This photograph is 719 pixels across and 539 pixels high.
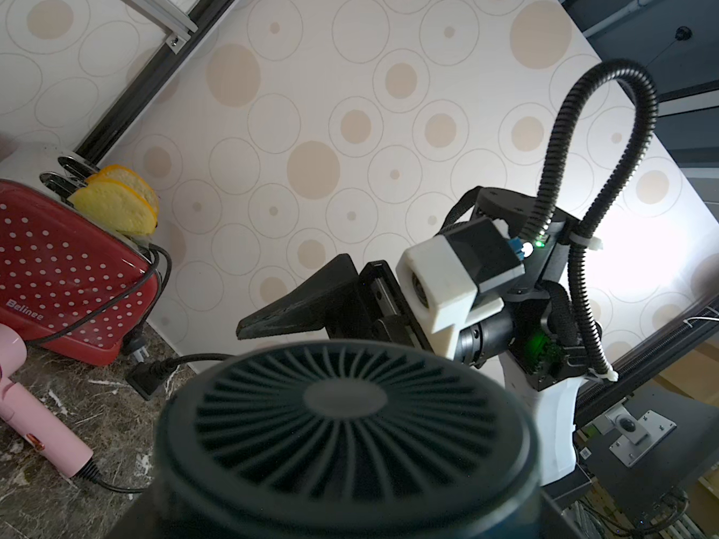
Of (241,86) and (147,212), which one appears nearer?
(147,212)

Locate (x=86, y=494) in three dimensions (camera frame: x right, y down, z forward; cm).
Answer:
(-34.1, 26.2, 44.4)

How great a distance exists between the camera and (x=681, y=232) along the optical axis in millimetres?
726

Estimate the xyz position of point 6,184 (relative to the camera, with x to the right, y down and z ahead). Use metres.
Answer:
(-0.412, -0.093, 0.392)

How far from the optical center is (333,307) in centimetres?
24.0

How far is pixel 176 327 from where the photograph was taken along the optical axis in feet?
2.548

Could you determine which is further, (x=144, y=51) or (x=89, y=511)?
(x=144, y=51)

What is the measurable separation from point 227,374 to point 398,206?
0.658 m

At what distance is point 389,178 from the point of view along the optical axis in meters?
0.702

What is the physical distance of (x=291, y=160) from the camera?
27.34 inches

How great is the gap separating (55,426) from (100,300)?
152 mm

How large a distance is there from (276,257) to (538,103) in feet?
1.867

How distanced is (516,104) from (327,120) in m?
0.352

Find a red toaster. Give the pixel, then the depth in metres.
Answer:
(15, 261), 0.424 metres

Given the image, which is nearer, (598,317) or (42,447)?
(42,447)

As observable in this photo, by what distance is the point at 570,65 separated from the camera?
656 mm

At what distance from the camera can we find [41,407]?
1.384 ft

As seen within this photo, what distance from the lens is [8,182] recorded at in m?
0.394
